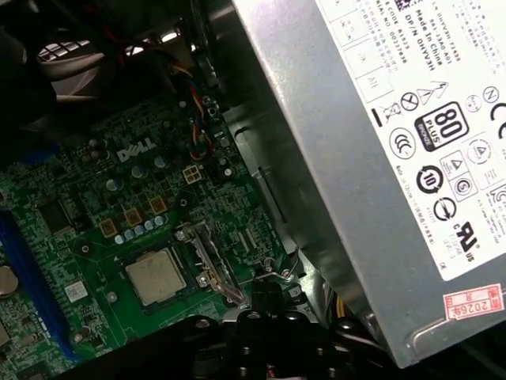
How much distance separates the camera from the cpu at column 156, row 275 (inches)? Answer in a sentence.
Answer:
From the viewpoint of this photo, the cpu at column 156, row 275 is 8 in away.
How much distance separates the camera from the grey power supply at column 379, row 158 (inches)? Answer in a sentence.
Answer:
From the viewpoint of this photo, the grey power supply at column 379, row 158 is 3 in away.
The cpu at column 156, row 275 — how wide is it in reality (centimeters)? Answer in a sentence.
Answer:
From the image, the width of the cpu at column 156, row 275 is estimated at 3 cm.
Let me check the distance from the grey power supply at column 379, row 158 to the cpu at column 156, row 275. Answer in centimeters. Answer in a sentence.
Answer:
The vector from the grey power supply at column 379, row 158 to the cpu at column 156, row 275 has a length of 18 cm.
